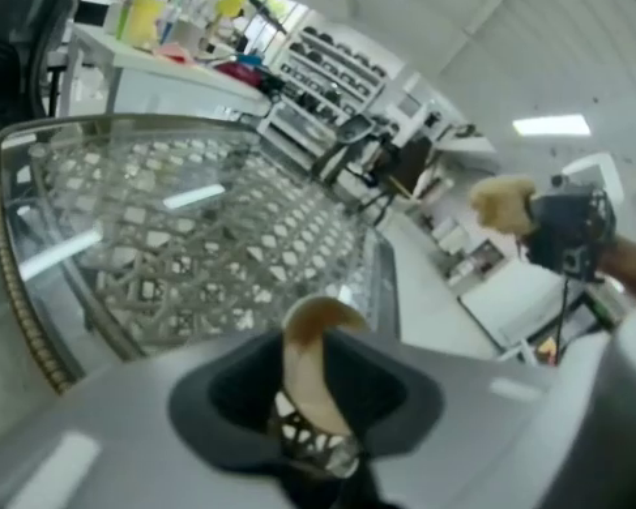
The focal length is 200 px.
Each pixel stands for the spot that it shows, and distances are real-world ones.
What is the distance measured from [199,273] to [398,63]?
448.7 cm

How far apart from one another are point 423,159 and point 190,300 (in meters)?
4.670

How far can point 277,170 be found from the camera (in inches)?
17.88

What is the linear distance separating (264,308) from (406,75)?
4329 millimetres

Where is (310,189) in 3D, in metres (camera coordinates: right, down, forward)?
(-0.019, -0.168, 0.490)

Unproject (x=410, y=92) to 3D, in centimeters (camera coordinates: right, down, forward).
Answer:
(194.2, -319.4, 298.5)

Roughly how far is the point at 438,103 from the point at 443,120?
1.308 ft

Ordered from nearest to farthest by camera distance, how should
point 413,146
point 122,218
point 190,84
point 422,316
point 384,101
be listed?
point 122,218
point 190,84
point 422,316
point 384,101
point 413,146

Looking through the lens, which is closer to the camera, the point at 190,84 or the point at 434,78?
the point at 190,84

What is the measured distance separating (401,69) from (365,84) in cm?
86.1

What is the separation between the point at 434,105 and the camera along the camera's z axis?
120.38 inches

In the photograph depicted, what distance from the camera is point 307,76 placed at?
2.622m

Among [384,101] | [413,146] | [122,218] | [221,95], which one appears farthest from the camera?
[413,146]

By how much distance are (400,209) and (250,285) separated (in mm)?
2333

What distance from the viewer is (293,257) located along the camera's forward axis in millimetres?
286

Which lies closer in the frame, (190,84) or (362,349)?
(362,349)

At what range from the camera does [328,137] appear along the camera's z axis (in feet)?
10.035

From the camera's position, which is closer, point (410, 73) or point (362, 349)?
point (362, 349)

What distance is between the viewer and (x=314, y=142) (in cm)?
313.7

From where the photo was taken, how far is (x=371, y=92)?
2583 millimetres

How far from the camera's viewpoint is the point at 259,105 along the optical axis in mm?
491

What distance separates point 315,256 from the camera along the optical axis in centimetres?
32.4

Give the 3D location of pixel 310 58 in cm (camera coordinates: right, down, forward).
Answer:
(-7.7, -343.1, 245.8)
